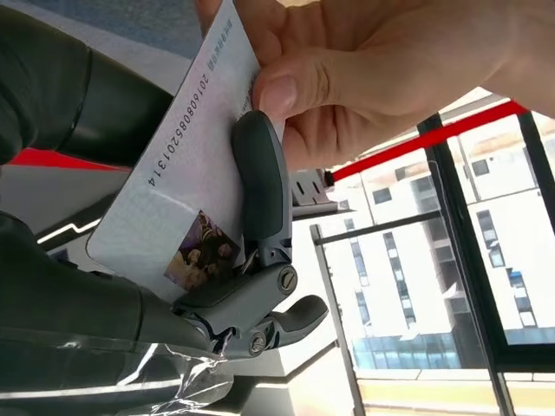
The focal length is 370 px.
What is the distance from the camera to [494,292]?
3168 millimetres

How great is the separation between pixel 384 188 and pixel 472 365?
174.2 cm

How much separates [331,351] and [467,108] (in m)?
2.516

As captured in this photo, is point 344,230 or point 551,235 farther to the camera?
point 344,230

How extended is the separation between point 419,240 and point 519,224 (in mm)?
792

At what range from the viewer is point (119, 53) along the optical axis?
5.628 ft

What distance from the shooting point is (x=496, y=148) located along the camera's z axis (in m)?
3.162

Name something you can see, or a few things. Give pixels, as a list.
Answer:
- ID card (182, 185)

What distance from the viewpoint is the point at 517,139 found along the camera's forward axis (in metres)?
3.087

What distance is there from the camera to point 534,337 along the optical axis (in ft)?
9.913

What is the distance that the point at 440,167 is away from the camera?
128.10 inches

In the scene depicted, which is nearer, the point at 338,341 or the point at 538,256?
the point at 538,256

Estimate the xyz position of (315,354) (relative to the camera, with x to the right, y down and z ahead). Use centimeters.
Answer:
(34.3, 135.0, 342.3)

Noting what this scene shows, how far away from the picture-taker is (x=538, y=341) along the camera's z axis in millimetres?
3008

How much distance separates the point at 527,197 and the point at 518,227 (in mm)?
253

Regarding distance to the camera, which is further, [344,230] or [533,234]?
[344,230]

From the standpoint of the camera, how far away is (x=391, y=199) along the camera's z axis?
11.973 ft

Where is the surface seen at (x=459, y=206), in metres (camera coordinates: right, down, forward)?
(1.528, -0.010, 3.213)
